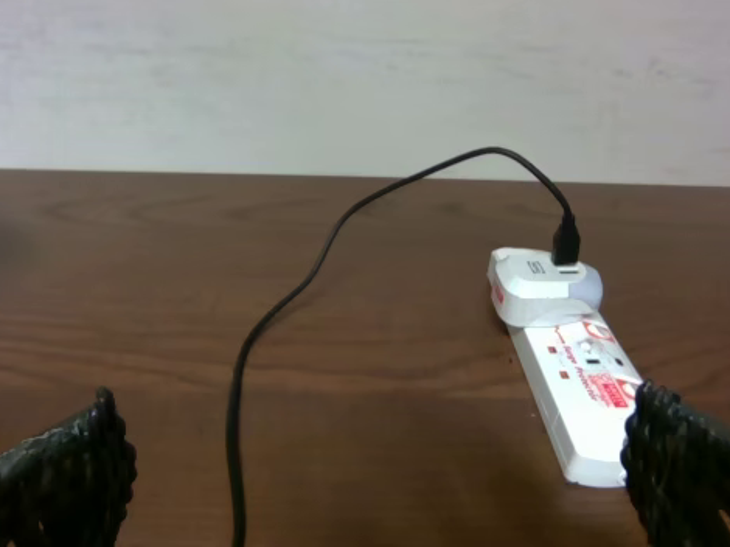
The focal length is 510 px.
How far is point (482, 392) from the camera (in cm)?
32.5
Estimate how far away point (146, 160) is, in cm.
60.8
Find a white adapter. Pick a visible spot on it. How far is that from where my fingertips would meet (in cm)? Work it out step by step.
Where the fingertips would meet: at (368, 450), depth ≈ 9.5 cm
White adapter: at (583, 376), depth ≈ 30.2 cm
Forward = object depth - fingertip depth = 30.2 - 9.5 = 20.7 cm
Right of the fingertips ≈ 12.9 cm
Down from the fingertips ≈ 3.2 cm
Distance = √(forward² + right² + down²) = √(20.7² + 12.9² + 3.2²) = 24.6 cm
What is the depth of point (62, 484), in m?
0.077
